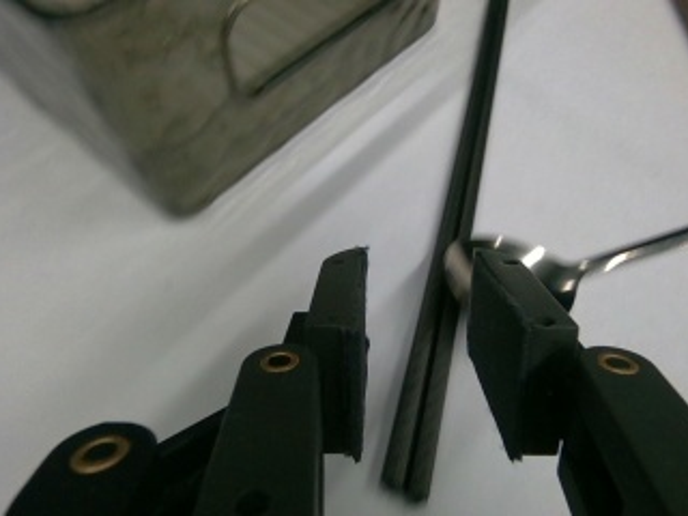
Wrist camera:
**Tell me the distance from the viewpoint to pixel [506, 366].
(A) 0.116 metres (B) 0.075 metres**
(B)

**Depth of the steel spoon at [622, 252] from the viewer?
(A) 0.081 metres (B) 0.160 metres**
(B)

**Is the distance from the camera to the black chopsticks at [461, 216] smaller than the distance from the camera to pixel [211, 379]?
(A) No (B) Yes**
(A)

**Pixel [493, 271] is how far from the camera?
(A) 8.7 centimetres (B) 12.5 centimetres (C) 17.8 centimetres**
(A)

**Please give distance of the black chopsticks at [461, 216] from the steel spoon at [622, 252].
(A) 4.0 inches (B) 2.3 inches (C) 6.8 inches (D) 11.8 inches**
(B)

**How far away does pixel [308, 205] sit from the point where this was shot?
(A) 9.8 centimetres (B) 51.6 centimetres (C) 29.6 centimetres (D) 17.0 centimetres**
(D)

